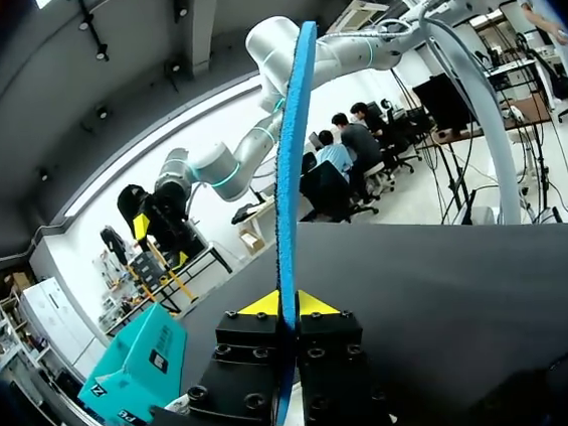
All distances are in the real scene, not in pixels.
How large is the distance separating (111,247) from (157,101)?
2.194m

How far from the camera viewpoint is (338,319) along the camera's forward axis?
0.265ft

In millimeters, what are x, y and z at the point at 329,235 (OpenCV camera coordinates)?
(149, 73, 691)

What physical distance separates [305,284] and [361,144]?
254.6 centimetres

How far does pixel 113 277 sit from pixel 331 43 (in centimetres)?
385.3

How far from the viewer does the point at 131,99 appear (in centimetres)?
230.3

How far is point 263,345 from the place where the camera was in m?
0.071

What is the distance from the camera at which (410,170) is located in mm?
2739

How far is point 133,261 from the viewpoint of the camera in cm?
226.7

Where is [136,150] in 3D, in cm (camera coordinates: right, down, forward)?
(-215.9, -89.6, 245.2)

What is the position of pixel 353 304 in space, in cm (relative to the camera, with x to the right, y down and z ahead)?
(12.4, 16.6, 34.5)

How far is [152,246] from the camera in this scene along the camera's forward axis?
6.415ft

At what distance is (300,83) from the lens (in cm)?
6.9

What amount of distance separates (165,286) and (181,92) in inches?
111.26

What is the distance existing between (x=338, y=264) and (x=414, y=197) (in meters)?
2.048

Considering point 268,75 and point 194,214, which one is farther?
point 194,214

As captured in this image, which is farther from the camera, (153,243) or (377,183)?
(377,183)

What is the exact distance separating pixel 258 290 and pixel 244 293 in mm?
71

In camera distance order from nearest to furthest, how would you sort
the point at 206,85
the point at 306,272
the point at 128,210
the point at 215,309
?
the point at 306,272
the point at 215,309
the point at 128,210
the point at 206,85

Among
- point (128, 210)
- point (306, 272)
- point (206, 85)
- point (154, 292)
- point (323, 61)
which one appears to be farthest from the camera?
point (206, 85)

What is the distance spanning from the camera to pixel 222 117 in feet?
10.442

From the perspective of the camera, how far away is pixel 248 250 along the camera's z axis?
9.701 ft

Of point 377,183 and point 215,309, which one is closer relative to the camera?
point 215,309
